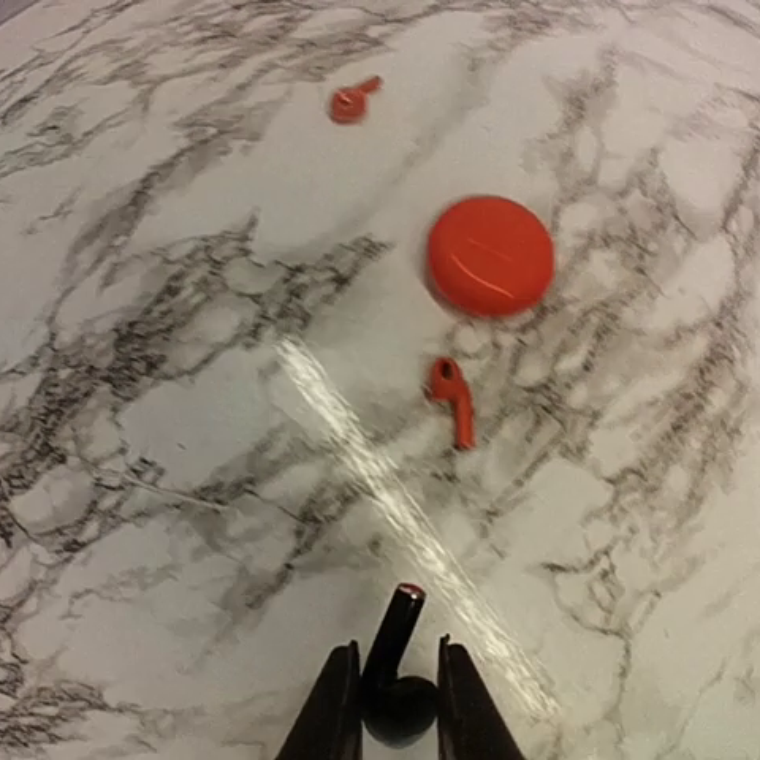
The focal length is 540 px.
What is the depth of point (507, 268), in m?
0.184
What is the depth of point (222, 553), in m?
0.171
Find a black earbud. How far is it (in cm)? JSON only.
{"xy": [404, 695], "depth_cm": 7.3}
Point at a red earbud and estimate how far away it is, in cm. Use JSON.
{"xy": [445, 387], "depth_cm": 18.0}
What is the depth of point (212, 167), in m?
0.210
